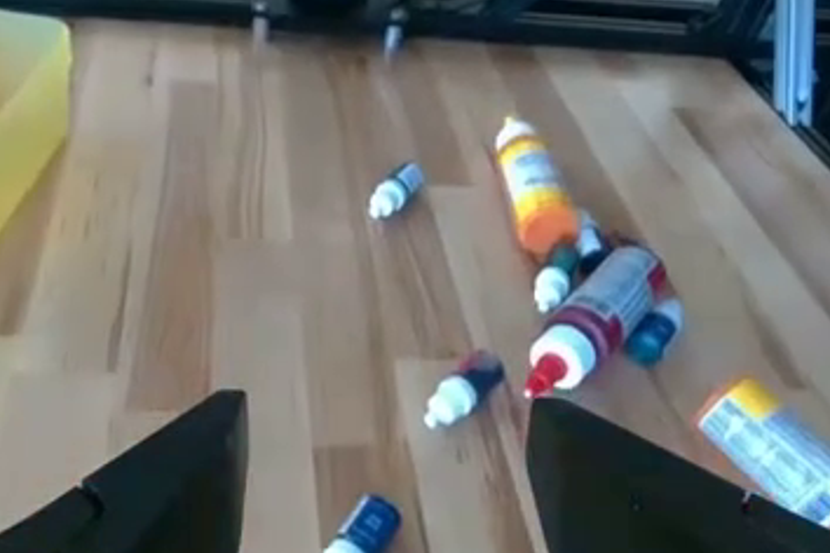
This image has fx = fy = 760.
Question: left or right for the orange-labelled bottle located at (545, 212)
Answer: Should be right.

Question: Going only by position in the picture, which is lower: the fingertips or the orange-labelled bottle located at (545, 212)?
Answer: The fingertips are lower in the picture.

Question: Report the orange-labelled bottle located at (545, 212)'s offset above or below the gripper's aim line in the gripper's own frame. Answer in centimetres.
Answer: The gripper should go 4.5 cm down.

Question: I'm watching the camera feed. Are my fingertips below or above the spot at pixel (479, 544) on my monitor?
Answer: The fingertips appear above the spot at pixel (479, 544) in the image.

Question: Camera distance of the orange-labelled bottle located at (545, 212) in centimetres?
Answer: Somewhere near 43.7 cm.

